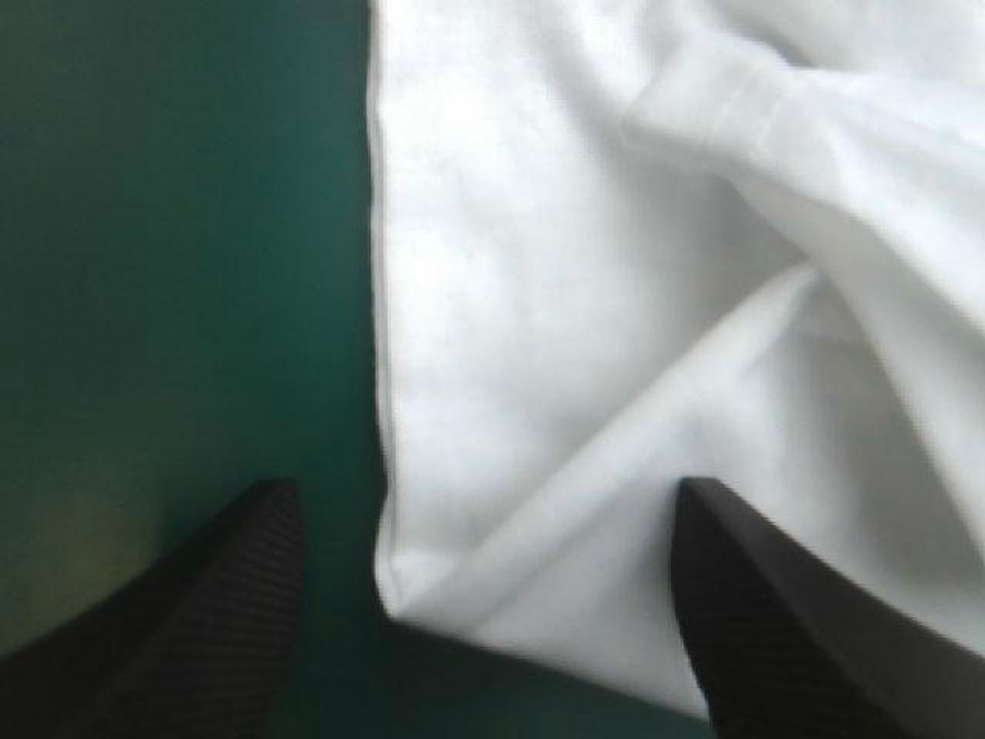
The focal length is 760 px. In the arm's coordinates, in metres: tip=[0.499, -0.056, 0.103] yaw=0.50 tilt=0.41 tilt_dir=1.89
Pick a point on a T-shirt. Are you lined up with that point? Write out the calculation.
T-shirt: pixel (616, 308)
Where the gripper would land: (496, 531)
Gap right in the picture ≈ 0.022 m
Gap up in the picture ≈ 0.035 m
Picture right, in the arm's axes = (cos(yaw), sin(yaw)) = (cos(0.50), sin(0.50)) = (0.878, 0.479)
Picture up, in the arm's axes = (-sin(yaw), cos(yaw)) = (-0.479, 0.878)
Move = gap right · picture right + gap up · picture up = 0.022 · (0.878, 0.479) + 0.035 · (-0.479, 0.878) = (0.003, 0.041) m
New position = tip + move = (0.499, -0.056) + (0.003, 0.041) = (0.502, -0.015) m
Length of the move = √(0.003² + 0.041²) = 0.041 m
Lined up (within 0.02 m)? 0.041 ≥ 0.02, so no
